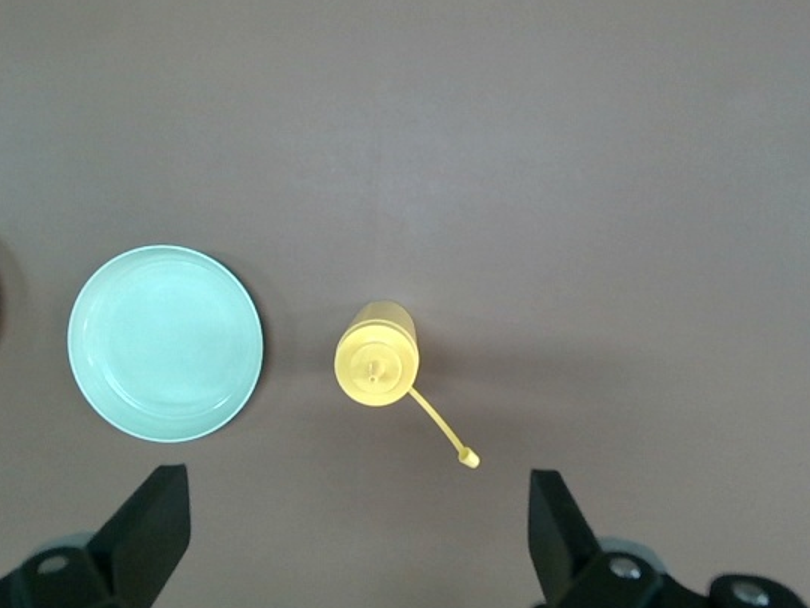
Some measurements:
Query: Nudging the mint-green plate near x=164, y=323 so it sits further from the image's vertical centre line means moving it which way, left or right?
(A) right
(B) left
Result: (B) left
Query: If the mint-green plate near x=164, y=323 must leave the photo by the nearest side, which way does it travel, right or left?
(A) left
(B) right
Result: (A) left
